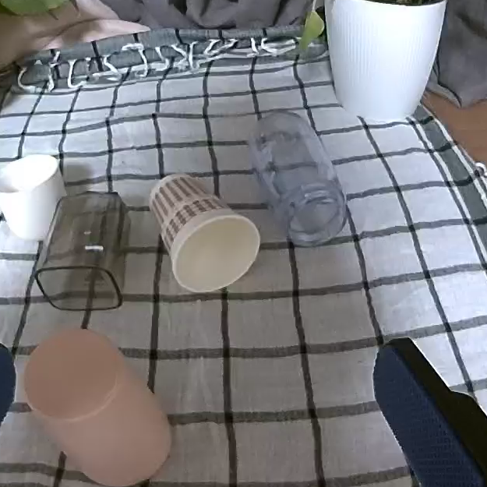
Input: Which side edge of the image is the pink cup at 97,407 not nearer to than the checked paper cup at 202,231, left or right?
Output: Right.
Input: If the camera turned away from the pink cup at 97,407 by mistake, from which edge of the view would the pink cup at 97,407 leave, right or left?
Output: Left.
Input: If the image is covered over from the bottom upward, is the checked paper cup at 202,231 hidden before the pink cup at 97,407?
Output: No.
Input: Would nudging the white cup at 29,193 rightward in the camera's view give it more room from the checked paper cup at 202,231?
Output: No.
